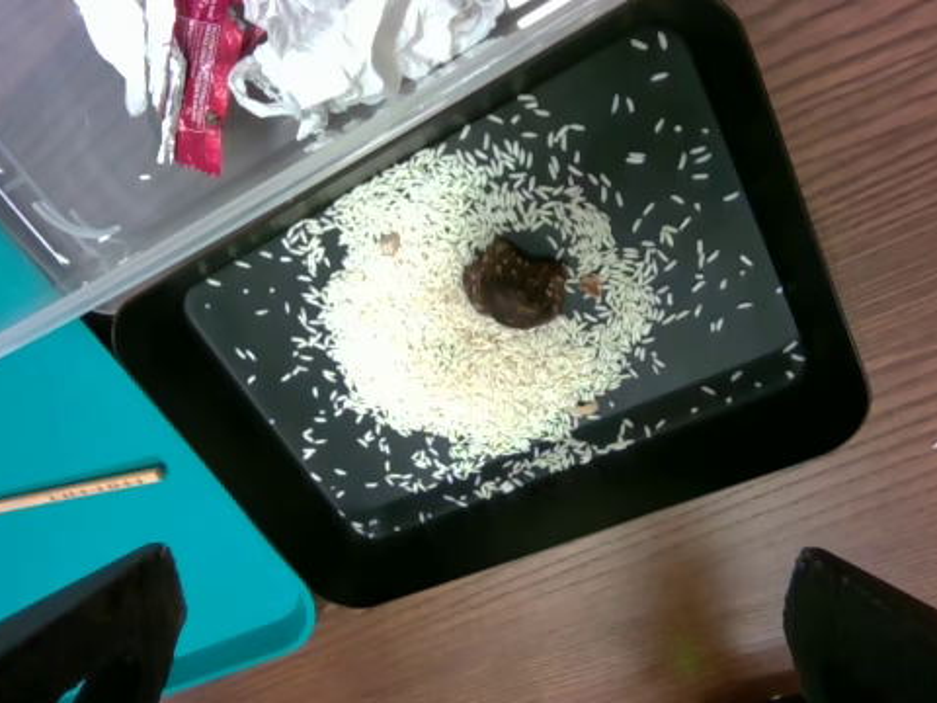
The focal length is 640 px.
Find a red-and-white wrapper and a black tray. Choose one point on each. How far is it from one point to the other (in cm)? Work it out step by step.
Red-and-white wrapper: pixel (205, 28), depth ≈ 21.4 cm
Black tray: pixel (734, 442), depth ≈ 28.6 cm
Gap in the image plane ≈ 25.8 cm
Depth gap = 28.6 - 21.4 = 7.2 cm
Straight-line distance = √(gap in the image plane² + depth gap²) = √(25.8² + 7.2²) = 26.8 cm
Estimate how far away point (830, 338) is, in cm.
25.1
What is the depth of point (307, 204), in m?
0.271
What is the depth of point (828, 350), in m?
0.259
